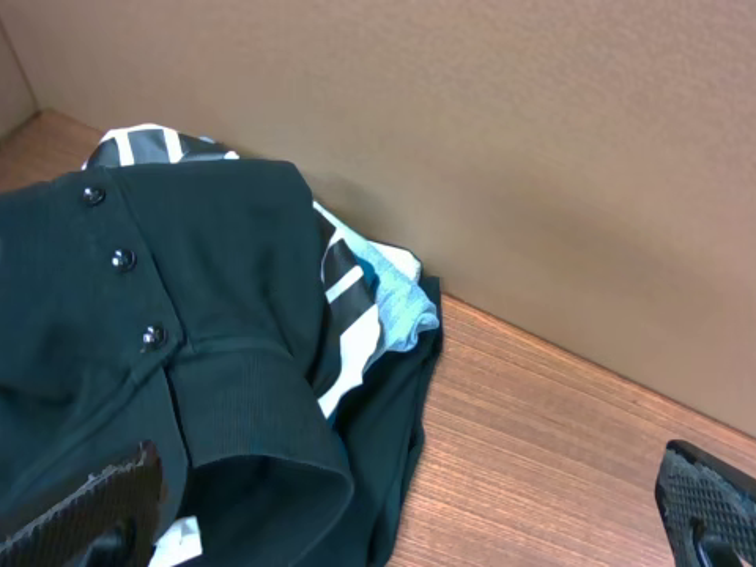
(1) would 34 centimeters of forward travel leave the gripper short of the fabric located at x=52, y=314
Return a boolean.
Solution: False
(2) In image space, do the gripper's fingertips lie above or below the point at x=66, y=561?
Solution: Above
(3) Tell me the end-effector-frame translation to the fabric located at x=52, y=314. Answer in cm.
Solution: 17.0 to the left, then 4.5 down, then 13.6 forward
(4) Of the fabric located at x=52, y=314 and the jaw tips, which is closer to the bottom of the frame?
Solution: The jaw tips
